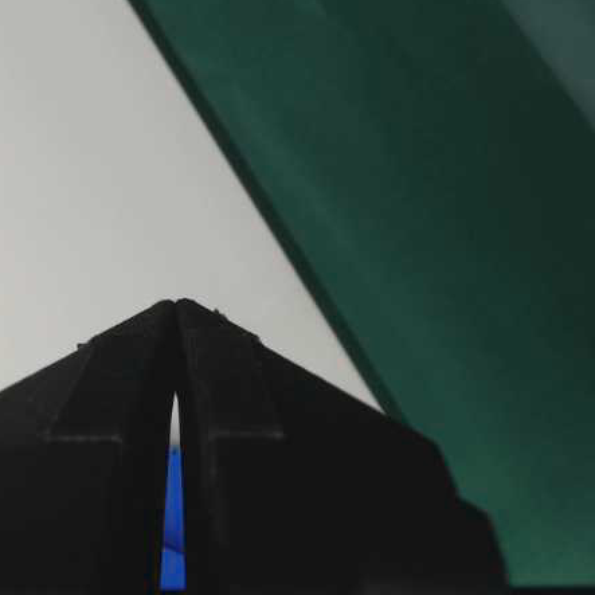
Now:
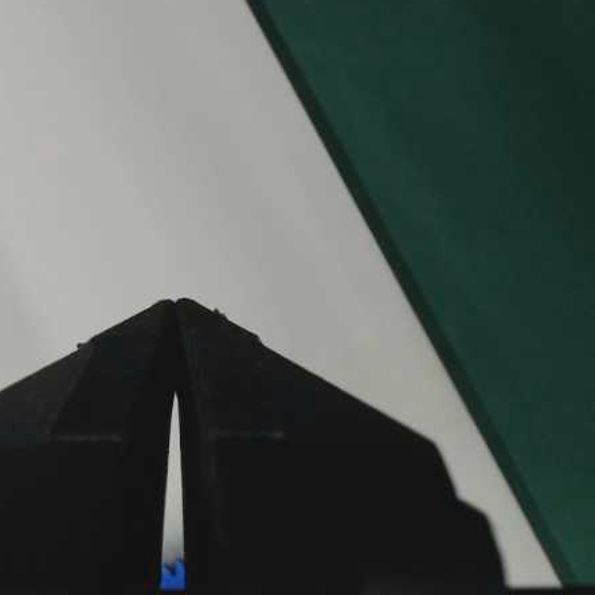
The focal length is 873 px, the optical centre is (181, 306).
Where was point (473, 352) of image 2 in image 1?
[368, 327]
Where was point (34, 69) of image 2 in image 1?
out of view
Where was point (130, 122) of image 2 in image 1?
[50, 139]
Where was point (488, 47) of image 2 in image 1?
[366, 59]
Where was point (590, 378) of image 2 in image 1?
[473, 344]
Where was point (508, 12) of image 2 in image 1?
[381, 28]
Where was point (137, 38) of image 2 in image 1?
[53, 65]
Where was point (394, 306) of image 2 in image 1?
[294, 290]
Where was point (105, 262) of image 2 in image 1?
[32, 265]
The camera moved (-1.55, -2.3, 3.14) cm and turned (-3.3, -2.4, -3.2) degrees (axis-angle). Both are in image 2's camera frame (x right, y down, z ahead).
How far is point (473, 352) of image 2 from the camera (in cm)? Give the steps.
Match in image 1: (368, 327)
Lens distortion: small
Corrected for the turn = (368, 327) rotated by (3.3, 2.4, 3.2) degrees = (407, 288)
Parallax in x = 407 - 473 = -66 px
Pixels from centre = 407 - 181 = 226 px
Depth = (focal length * move right - pixels from centre * move ahead) / parallax = (873 * (-1.55) - 226 * 3.14) / (-66) = (-1353.15 - 709.64) / (-66) = -2062.79 / (-66) = 31.3 cm
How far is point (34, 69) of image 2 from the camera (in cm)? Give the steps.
Match in image 1: out of view, so can't triangulate
Depth by eye: about 32.3 cm
